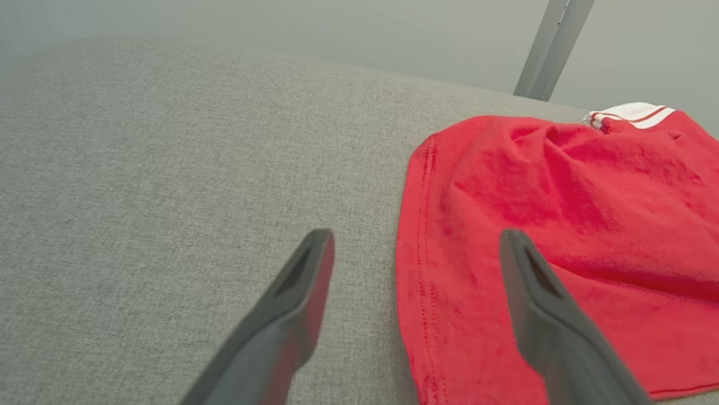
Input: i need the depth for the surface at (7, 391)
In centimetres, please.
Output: 16.4 centimetres, roughly.
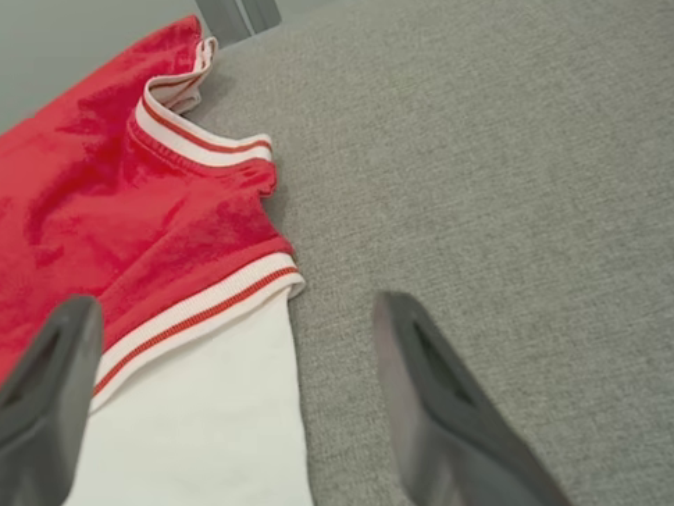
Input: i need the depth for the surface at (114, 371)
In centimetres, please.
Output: 22.2 centimetres, roughly.
